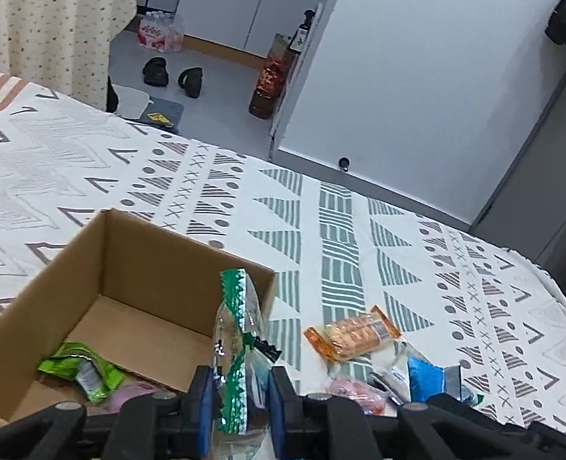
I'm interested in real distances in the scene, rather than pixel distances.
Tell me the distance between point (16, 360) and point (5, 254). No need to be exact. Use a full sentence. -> Going straight from point (16, 360) to point (5, 254) covers 17 cm.
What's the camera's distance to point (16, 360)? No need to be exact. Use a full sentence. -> As far as I can tell, point (16, 360) is 24 cm from the camera.
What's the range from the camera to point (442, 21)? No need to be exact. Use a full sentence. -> The z-distance from the camera to point (442, 21) is 132 cm.
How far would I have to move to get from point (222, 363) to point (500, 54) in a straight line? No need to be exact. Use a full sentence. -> The 3D distance between point (222, 363) and point (500, 54) comes to 162 cm.
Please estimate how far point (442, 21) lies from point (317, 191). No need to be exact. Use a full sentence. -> A straight line from point (442, 21) to point (317, 191) would be 105 cm long.
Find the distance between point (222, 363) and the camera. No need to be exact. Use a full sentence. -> As far as I can tell, point (222, 363) is 14 cm from the camera.
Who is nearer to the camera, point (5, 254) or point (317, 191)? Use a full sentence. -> Comparing point (5, 254) with point (317, 191), the nearer to the camera is point (5, 254).
